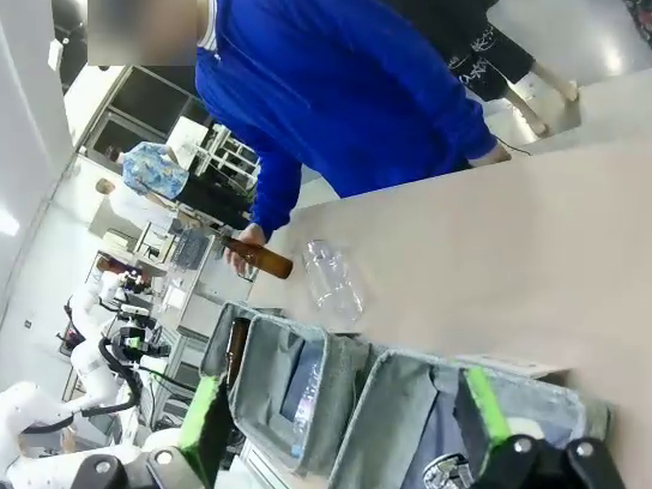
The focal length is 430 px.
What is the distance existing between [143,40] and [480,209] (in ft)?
2.27

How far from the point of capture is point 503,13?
7.833ft

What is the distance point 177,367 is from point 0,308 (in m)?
3.90

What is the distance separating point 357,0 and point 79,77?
5313mm

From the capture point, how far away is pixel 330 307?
0.83 m

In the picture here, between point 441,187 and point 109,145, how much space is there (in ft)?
18.32

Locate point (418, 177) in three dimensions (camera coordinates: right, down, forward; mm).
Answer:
(206, -148, 937)

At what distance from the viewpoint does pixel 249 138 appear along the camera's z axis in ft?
3.39

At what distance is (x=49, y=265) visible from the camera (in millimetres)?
4800

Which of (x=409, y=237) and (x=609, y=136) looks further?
(x=609, y=136)

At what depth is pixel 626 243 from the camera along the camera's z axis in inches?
15.01

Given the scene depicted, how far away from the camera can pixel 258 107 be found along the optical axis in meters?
0.90

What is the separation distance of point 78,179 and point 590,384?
6067 millimetres

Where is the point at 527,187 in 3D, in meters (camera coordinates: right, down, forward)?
(0.273, -0.079, 0.539)

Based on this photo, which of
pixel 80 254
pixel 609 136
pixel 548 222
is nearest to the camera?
pixel 548 222

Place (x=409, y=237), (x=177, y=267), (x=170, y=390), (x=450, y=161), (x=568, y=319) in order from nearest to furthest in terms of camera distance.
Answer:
1. (x=568, y=319)
2. (x=409, y=237)
3. (x=450, y=161)
4. (x=170, y=390)
5. (x=177, y=267)

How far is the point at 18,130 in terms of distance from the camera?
117.84 inches

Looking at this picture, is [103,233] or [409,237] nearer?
[409,237]

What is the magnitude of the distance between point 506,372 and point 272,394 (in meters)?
0.57

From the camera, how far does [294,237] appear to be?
1.16 m

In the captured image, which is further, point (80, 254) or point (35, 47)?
point (80, 254)

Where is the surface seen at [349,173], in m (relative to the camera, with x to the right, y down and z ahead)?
(0.052, -0.161, 0.964)

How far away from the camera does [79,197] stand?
5.11 metres
